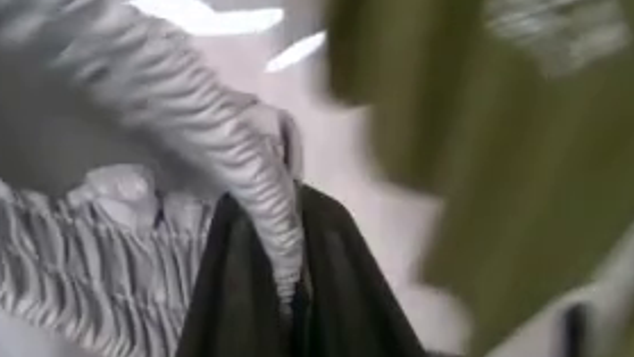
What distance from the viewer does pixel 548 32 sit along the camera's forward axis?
1.441 ft

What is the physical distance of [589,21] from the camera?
410 mm

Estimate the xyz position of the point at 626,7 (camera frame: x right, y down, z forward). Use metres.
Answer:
(0.147, -0.081, 0.383)

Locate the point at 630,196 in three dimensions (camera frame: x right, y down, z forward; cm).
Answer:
(17.4, 1.1, 44.0)

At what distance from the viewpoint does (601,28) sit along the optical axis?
0.405 meters

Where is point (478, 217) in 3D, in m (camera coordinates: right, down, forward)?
(0.121, 0.030, 0.583)

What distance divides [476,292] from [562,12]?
0.930 feet

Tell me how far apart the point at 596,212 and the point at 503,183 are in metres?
0.076

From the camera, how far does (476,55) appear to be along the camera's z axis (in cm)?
51.9

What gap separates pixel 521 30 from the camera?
457 millimetres

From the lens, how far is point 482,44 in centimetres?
50.6

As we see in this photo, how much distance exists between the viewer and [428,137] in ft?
2.093

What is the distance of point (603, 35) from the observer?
1.330ft

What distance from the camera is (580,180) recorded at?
46.7 cm
